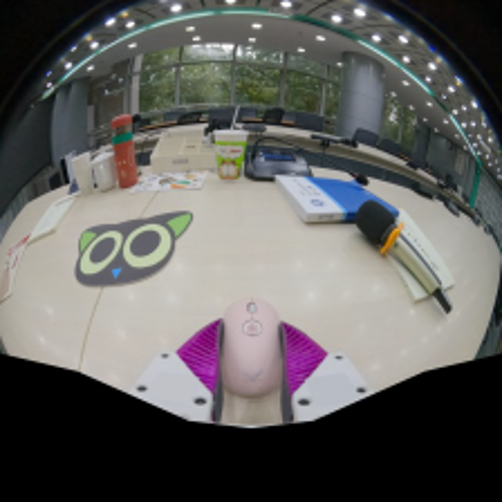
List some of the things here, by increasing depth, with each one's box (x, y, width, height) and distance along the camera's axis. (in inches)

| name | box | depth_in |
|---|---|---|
| cat-shaped mouse pad | [76, 211, 117, 76] | 10.6 |
| microphone | [356, 199, 97, 115] | 11.4 |
| red bottle | [112, 114, 27, 74] | 13.9 |
| blue and white book | [276, 175, 123, 47] | 15.3 |
| green and white cup | [213, 130, 36, 49] | 16.4 |
| microphone | [350, 173, 20, 13] | 19.3 |
| white paper | [130, 170, 78, 23] | 19.6 |
| black conference phone | [244, 148, 70, 34] | 20.5 |
| beige box | [150, 128, 67, 47] | 21.6 |
| microphone | [312, 134, 47, 14] | 56.9 |

